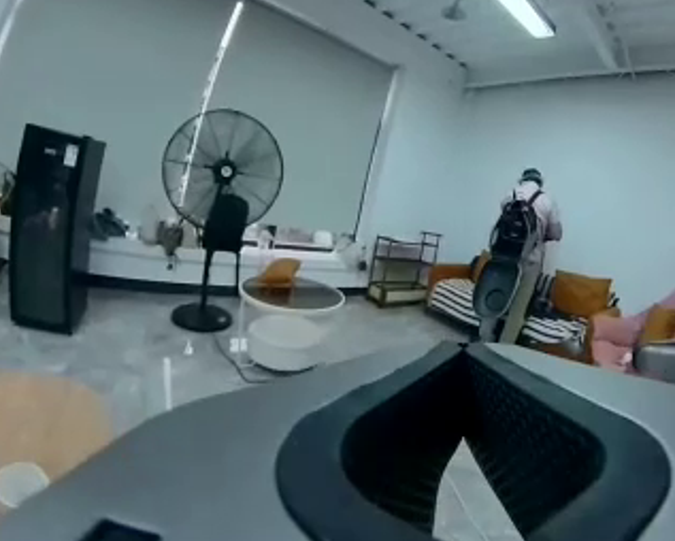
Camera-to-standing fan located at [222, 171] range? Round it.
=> 2.4 m.
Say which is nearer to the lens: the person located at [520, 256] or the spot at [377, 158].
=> That would be the person located at [520, 256].
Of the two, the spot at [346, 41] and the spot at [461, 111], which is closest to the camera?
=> Closer: the spot at [346, 41]
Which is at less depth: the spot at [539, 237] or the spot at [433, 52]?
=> I'd say the spot at [539, 237].
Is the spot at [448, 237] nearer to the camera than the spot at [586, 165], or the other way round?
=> The spot at [586, 165] is nearer.
